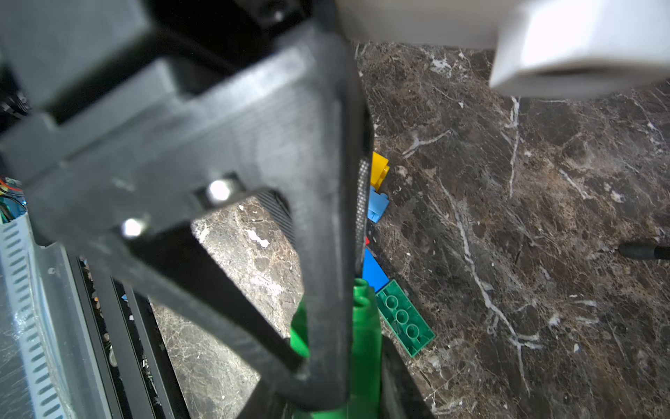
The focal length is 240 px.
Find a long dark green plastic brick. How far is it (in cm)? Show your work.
Location: (410, 328)
Edge pixels: (390, 327), (416, 309)
Size in the image = sqrt((416 - 390)^2 + (327 - 309)^2) = 32 px
True size: about 3.2 cm
Distance from the camera = focal length * true size / size in the image = 240 * 3.2 / 32 = 24.0 cm
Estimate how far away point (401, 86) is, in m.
0.324
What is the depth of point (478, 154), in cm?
30.0
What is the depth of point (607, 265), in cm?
26.7
